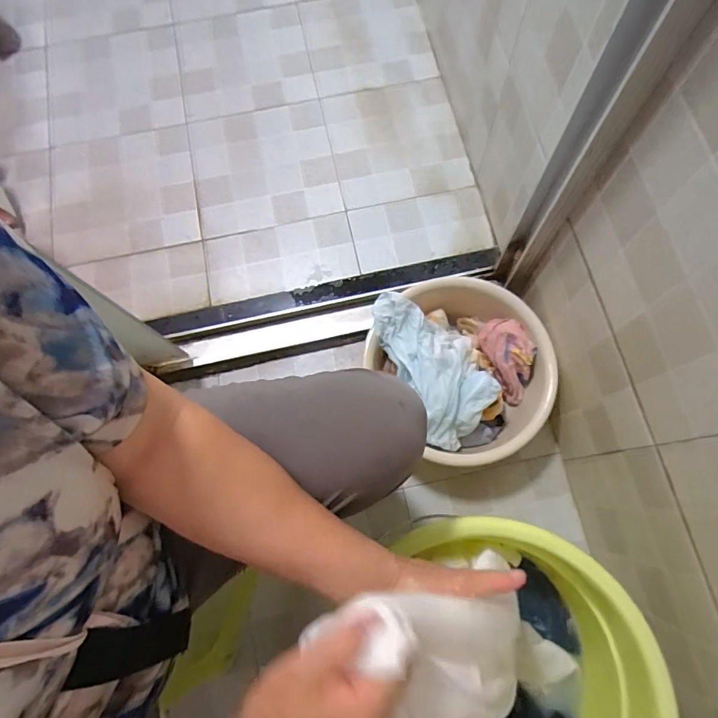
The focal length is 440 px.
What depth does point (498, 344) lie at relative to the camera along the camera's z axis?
2.510 ft

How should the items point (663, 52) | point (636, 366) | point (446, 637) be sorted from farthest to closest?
point (636, 366) > point (663, 52) > point (446, 637)

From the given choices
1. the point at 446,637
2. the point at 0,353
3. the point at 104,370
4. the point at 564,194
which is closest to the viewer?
the point at 0,353

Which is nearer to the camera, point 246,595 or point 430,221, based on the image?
point 246,595

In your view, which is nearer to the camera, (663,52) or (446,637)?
(446,637)

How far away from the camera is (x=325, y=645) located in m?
0.27

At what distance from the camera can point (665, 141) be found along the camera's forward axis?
40.6 cm

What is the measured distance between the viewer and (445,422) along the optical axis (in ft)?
2.30

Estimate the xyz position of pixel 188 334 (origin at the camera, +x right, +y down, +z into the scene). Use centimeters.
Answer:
(-31.5, -4.5, 84.4)

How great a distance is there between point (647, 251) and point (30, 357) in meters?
0.54

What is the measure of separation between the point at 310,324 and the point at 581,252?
48.9 cm

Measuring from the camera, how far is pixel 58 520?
23.7cm

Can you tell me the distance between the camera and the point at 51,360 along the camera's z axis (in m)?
0.24

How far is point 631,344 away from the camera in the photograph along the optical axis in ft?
1.71

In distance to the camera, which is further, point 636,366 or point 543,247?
point 543,247

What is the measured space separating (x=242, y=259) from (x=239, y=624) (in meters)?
0.65

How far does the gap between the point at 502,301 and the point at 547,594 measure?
0.45 metres

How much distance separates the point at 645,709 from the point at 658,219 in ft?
1.60

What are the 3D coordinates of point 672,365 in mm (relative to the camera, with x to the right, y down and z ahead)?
(332, 7, 452)

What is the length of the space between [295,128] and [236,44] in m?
0.22

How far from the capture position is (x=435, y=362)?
710mm

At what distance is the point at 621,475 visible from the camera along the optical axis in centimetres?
60.3

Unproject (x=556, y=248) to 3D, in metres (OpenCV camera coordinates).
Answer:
(0.292, -0.161, 0.640)
